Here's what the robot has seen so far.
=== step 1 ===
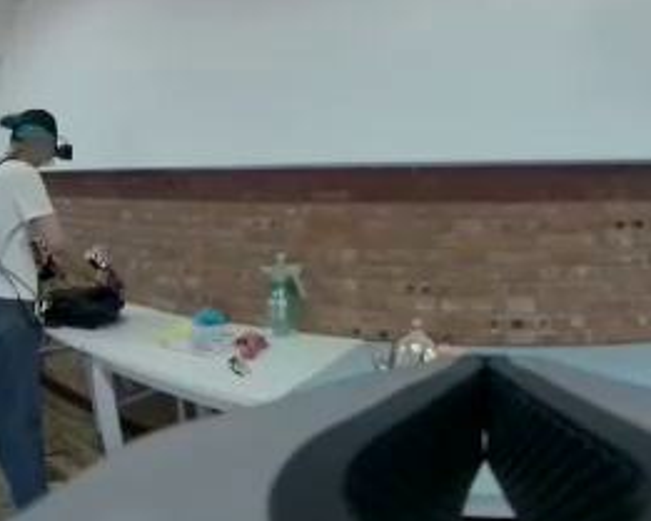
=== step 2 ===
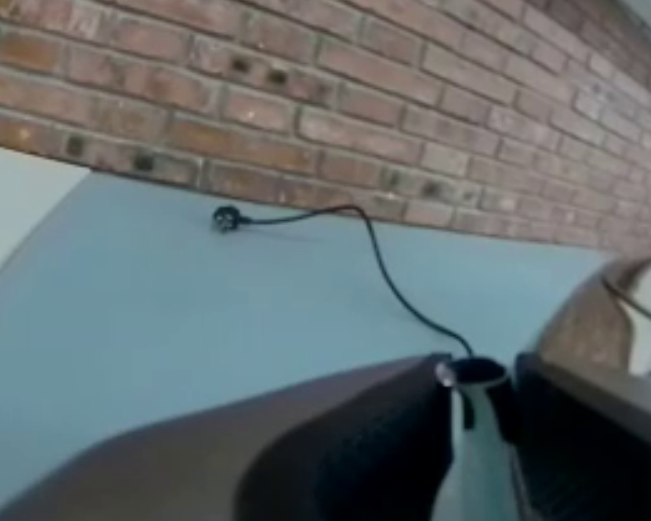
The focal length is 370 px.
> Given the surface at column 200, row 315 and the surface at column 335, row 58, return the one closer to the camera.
the surface at column 200, row 315
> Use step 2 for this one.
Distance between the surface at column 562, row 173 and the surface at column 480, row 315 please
54 cm
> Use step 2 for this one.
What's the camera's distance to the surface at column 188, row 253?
46 cm
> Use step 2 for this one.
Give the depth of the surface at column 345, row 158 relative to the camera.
64 cm
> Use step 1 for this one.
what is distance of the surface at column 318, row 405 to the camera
9 cm
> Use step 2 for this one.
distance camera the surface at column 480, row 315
48 cm
